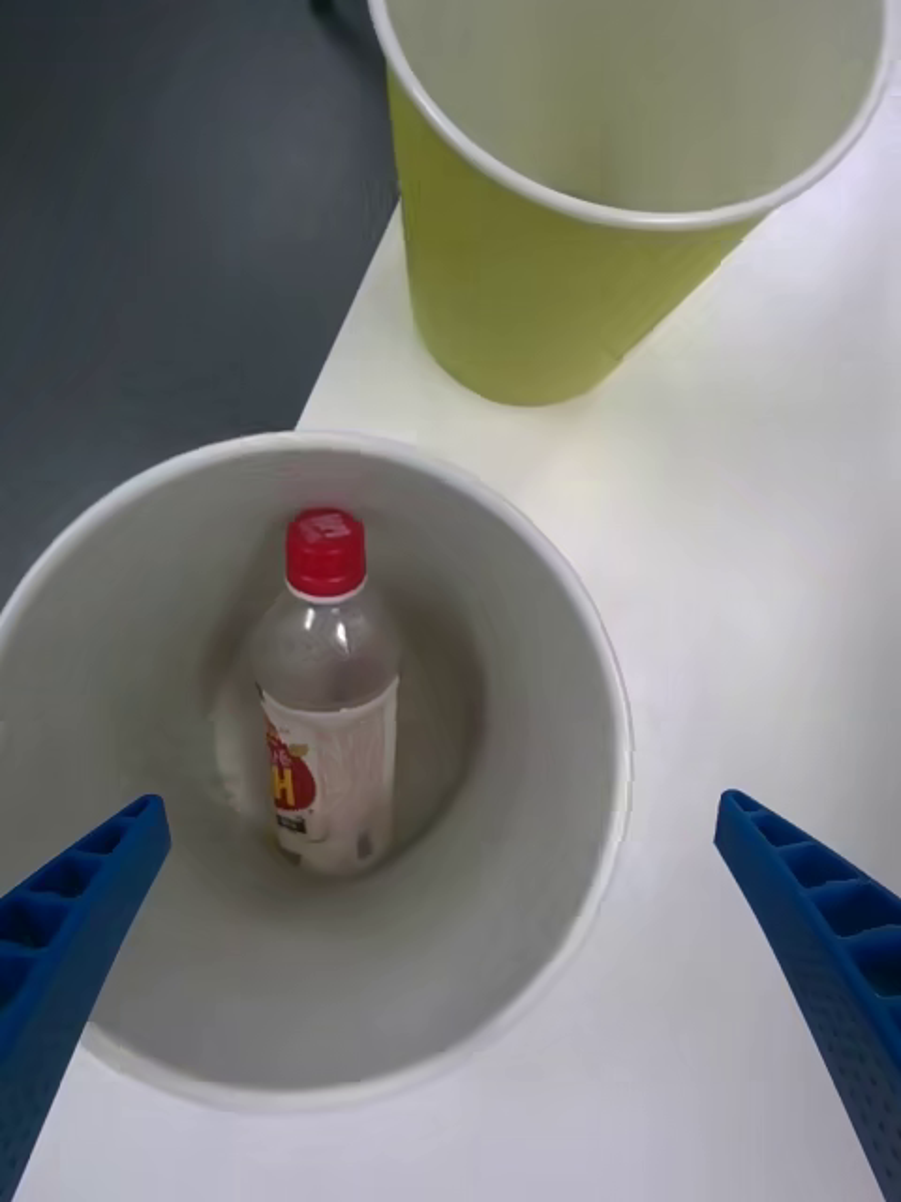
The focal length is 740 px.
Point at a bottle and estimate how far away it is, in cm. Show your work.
Pixel: (327, 669)
Endpoints: (259, 692), (397, 692)
Size in pixels = 397 - 259 = 138 px
Actual size ~ 5.9 cm
Distance = focal length * actual size / size in pixels = 740 * 5.9 / 138 = 31.6 cm
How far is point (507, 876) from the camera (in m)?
0.302
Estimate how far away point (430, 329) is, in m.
0.459
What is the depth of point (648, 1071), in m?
0.443
